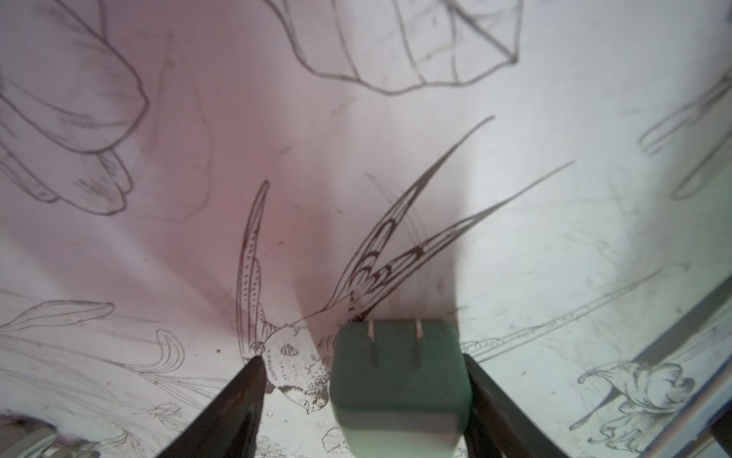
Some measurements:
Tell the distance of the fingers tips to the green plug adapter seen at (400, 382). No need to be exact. 2 cm.
